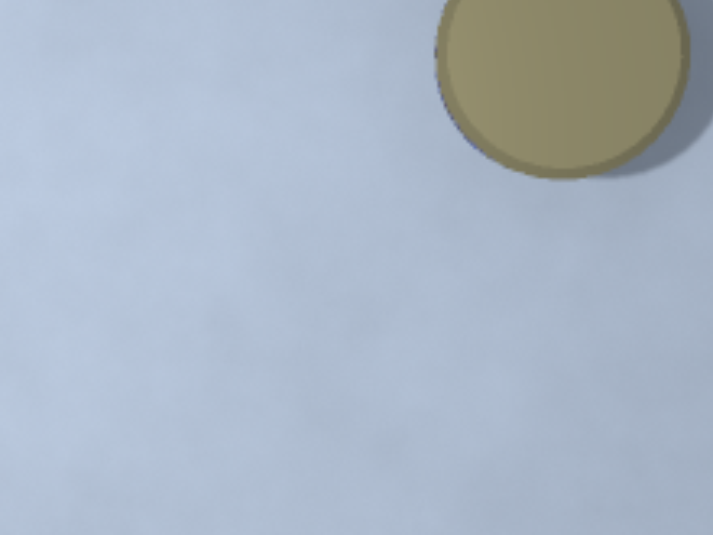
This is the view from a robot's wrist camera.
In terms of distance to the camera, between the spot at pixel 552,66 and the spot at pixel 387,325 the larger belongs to the spot at pixel 387,325.
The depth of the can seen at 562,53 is 33 cm.
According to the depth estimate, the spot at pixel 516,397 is 39 cm from the camera.
